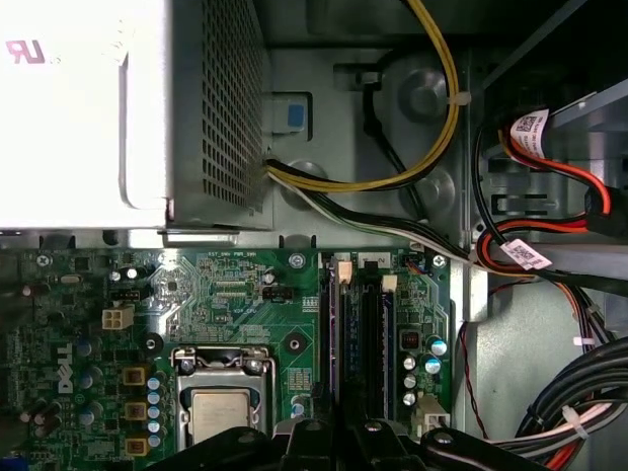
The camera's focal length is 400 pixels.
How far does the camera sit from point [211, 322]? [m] 0.207 m
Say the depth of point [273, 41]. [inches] 8.2 in
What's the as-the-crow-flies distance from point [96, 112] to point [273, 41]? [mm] 166 mm
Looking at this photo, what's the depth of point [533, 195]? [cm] 21.0 cm
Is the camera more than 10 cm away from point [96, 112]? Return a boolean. false
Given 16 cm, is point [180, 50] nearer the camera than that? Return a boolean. true
